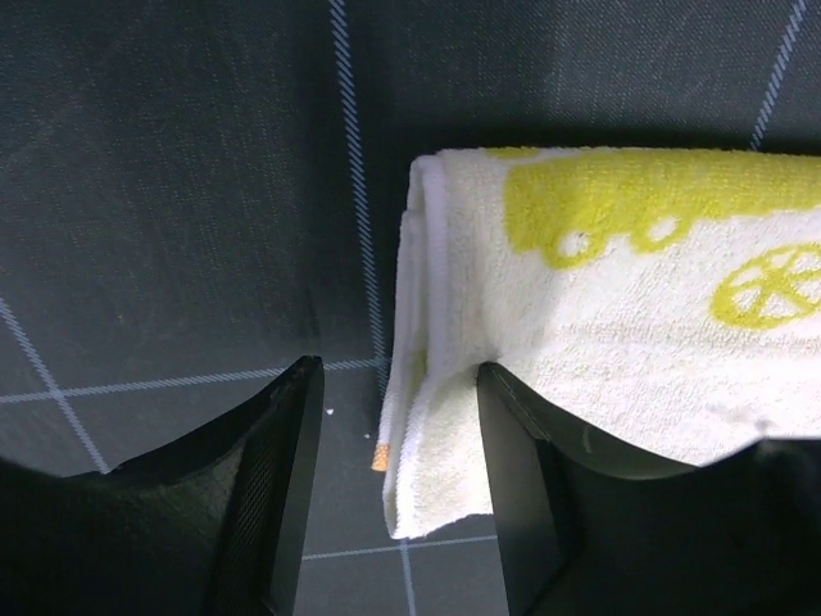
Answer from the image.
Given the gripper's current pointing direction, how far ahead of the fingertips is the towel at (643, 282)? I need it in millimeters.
5 millimeters
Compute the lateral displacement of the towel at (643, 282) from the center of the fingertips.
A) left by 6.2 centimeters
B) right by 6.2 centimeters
B) right by 6.2 centimeters
